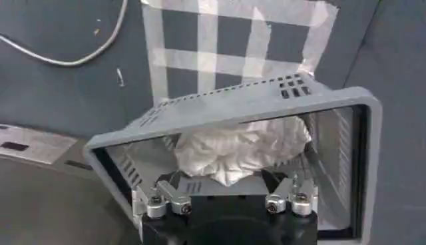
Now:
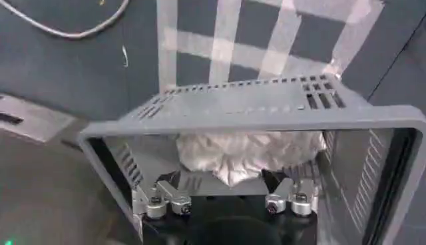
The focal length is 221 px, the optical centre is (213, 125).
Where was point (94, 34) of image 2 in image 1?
[91, 60]
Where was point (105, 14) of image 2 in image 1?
[99, 41]
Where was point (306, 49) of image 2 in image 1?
[279, 53]
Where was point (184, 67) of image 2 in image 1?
[174, 81]
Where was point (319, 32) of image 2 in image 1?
[289, 37]
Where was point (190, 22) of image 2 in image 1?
[176, 41]
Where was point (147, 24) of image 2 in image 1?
[137, 46]
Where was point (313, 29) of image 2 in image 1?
[283, 35]
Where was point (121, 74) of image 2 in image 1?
[117, 94]
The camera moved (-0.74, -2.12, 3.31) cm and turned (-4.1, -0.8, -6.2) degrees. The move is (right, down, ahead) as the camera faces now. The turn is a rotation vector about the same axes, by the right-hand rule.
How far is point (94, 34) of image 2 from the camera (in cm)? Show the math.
In image 1: (91, 60)
Lens distortion: small
Corrected for the turn = (91, 60) rotated by (4.1, 0.8, 6.2) degrees = (101, 30)
Parallax in x = 101 - 94 = 7 px, too small to triangulate
Depth: about 38.3 cm
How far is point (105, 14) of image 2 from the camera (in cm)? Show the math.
In image 1: (99, 41)
Lens distortion: small
Corrected for the turn = (99, 41) rotated by (4.1, 0.8, 6.2) degrees = (110, 11)
Parallax in x = 110 - 105 = 5 px, too small to triangulate
Depth: about 35.8 cm
